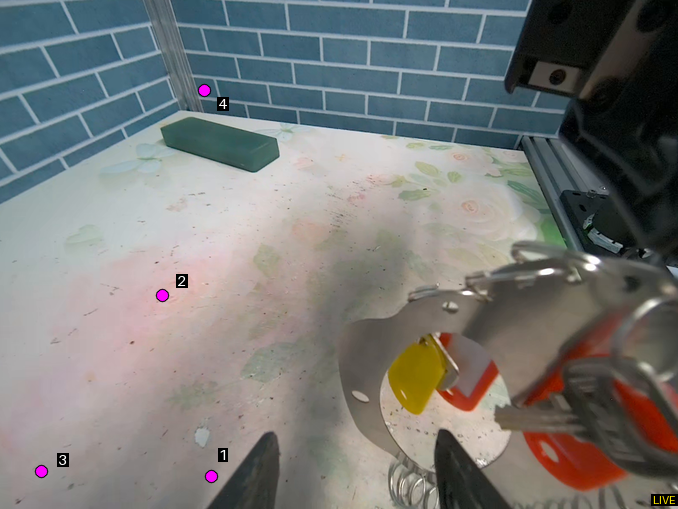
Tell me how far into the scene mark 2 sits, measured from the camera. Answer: around 28.1 cm
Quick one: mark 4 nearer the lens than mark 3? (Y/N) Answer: N
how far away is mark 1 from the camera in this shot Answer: around 17.1 cm
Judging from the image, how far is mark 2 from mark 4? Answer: around 56.2 cm
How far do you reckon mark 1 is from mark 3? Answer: around 10.8 cm
